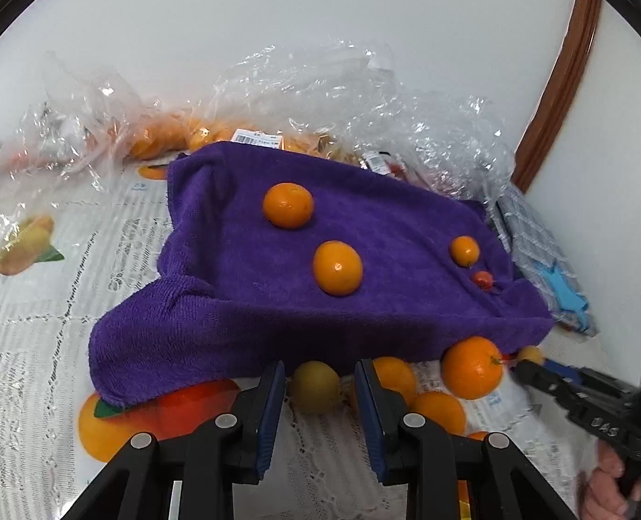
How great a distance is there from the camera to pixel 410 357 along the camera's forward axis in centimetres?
15.8

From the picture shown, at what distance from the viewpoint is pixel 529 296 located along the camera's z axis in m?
0.251

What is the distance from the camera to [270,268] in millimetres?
189

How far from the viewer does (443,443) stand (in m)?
0.059

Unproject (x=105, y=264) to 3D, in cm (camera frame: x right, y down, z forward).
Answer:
(-14.0, -0.2, 14.8)

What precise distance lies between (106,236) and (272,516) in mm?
204

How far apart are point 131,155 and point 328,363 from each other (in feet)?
0.959

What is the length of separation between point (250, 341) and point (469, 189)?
1.324ft

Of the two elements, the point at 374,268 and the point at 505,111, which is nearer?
the point at 374,268

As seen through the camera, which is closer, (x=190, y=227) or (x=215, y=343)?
(x=215, y=343)

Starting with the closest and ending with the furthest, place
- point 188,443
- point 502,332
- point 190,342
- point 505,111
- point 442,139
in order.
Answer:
point 188,443 → point 190,342 → point 502,332 → point 442,139 → point 505,111

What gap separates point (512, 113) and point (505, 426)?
677 millimetres

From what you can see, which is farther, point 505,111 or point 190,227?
point 505,111

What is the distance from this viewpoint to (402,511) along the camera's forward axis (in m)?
0.093

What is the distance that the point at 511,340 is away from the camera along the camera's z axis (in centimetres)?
19.2

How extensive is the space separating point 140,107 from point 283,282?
26.3 centimetres

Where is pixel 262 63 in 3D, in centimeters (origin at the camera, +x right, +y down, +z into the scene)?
(-7.3, -25.8, 30.2)

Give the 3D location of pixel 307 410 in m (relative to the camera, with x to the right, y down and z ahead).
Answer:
(-0.006, 0.069, 0.119)

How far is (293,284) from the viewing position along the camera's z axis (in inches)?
7.26

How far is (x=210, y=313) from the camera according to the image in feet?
0.358

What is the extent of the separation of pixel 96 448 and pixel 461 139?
19.48 inches

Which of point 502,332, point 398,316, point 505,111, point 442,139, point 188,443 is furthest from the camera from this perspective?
point 505,111

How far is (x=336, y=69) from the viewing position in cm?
34.1
